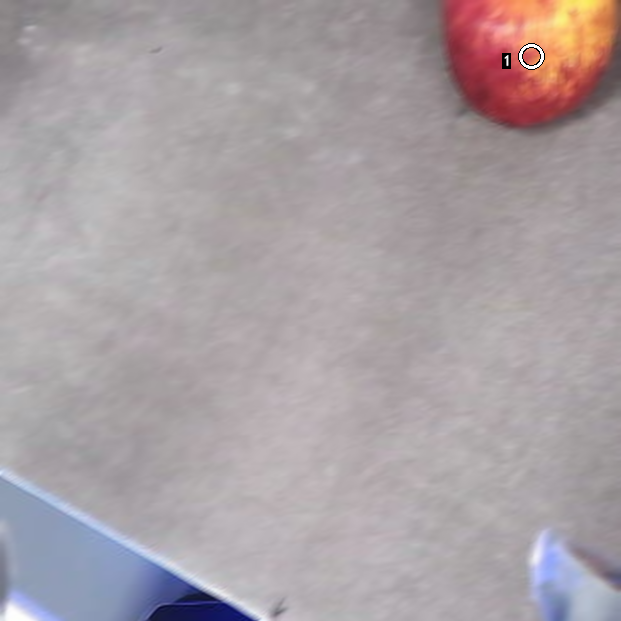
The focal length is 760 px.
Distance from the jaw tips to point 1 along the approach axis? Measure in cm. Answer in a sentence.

For the fingertips to be even with point 1, the arm must advance 22.2 centimeters.

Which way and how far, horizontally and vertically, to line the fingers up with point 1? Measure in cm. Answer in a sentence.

Lining up the fingers on point 1 means moving them 10.2 centimeters to the right and 9.1 centimeters up.

